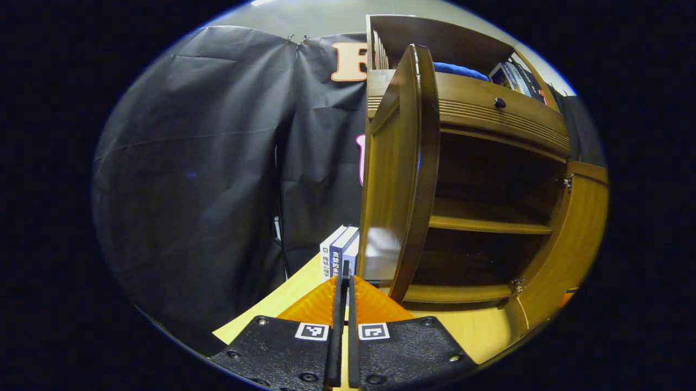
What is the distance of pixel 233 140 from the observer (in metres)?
0.445

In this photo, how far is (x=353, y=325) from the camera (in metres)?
0.065

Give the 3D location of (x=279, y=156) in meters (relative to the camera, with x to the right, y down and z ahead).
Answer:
(-0.271, -0.174, 0.638)

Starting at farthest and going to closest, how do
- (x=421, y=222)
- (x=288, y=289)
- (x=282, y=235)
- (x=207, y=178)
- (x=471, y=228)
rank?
(x=282, y=235) → (x=288, y=289) → (x=207, y=178) → (x=471, y=228) → (x=421, y=222)

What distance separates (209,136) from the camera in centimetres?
38.6

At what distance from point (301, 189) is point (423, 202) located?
0.627 metres

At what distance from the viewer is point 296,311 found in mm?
77

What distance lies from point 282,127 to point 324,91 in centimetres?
27.1

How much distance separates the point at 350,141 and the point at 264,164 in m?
0.337

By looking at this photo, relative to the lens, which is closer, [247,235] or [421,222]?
[421,222]

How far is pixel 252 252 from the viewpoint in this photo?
1.951ft

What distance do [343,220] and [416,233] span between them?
0.645m

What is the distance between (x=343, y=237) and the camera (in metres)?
0.479

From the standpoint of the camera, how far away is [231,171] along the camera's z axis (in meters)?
0.462

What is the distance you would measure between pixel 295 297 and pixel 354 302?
1.659 feet

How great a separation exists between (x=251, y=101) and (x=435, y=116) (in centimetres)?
63.2

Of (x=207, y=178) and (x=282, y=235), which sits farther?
(x=282, y=235)

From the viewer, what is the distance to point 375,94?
29.5cm

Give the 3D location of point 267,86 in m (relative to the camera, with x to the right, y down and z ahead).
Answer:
(-0.315, -0.484, 0.504)

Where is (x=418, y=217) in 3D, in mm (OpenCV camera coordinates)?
(47, 17, 109)

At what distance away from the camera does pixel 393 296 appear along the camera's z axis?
0.128 m

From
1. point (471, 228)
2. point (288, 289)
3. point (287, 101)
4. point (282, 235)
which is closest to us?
point (471, 228)

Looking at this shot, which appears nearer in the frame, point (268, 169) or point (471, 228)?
point (471, 228)
